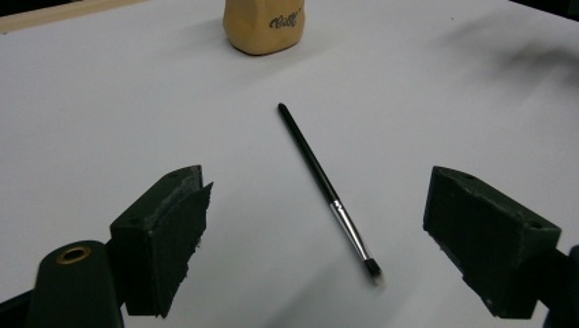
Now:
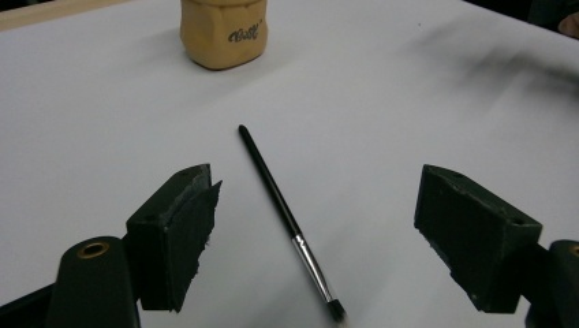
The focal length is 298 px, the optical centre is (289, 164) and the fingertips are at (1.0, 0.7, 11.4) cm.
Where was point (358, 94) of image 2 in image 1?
[391, 82]
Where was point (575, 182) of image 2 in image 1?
out of view
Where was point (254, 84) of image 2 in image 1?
[292, 68]
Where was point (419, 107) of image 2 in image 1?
[450, 97]
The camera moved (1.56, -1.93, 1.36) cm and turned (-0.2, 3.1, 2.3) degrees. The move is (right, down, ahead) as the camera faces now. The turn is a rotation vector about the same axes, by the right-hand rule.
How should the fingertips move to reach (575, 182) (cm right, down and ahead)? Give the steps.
Match in image 1: out of view, so can't triangulate
Estimated depth ~ 24.3 cm
Right of the camera ~ 23.6 cm
Down from the camera ~ 1.5 cm
Offset = (right, down, depth) - fingertips = (23.6, 1.5, 24.3) - (1.0, 0.7, 11.4) = (22.6, 0.8, 12.9) cm
Between the fingers? no
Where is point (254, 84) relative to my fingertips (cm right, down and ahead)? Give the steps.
Match in image 1: (292, 68)
Lens distortion: small
With the camera's turn undone = (292, 68) rotated by (0.2, -3.1, -2.3) degrees = (272, 67)
Disparity in x = 272 - 254 = 18 px
Pixels from centre = 272 - 289 = -17 px
Depth = (focal length * move right - pixels from centre * move ahead) / disparity = (298 * 1.56 - (-17) * 1.36) / 18 = (464.88 - (-23.12)) / 18 = 488 / 18 = 27.1 cm
Right of the camera = (x - centre x) * depth / focal length = (254 - 289) * 27.1 / 298 = -3.2 cm
Down from the camera = (y - centre y) * depth / focal length = (84 - 164) * 27.1 / 298 = -7.3 cm
Offset = (right, down, depth) - fingertips = (-3.2, -7.3, 27.1) - (1.0, 0.7, 11.4) = (-4.2, -8.0, 15.7) cm
Between the fingers? no
